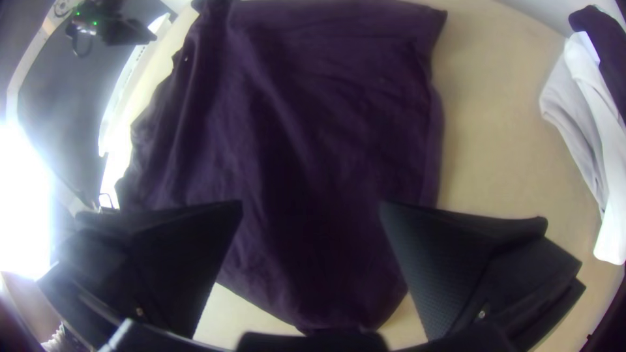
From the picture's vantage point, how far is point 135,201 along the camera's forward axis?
0.335 m

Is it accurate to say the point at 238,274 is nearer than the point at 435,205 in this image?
No

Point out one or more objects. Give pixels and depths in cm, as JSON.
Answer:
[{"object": "shirt", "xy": [313, 130], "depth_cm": 22.4}]

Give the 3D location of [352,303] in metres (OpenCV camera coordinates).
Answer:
(0.035, 0.140, 0.166)

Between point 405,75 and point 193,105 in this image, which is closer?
point 405,75

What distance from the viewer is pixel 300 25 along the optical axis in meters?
0.273

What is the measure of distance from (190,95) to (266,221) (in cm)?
24.7

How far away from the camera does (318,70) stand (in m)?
0.246

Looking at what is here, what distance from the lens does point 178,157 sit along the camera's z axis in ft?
0.973

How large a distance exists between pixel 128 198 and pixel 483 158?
586 millimetres

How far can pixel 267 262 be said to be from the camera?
18.6cm

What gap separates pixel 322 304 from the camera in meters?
0.168

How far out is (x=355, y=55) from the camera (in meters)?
0.232

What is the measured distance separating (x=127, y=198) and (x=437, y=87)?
0.572m

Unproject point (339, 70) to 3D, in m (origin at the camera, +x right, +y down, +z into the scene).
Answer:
(0.028, -0.087, 0.236)

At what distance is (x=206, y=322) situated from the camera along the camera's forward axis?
0.226 m

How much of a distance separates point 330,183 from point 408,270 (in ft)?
0.428

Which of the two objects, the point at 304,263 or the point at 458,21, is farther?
the point at 458,21
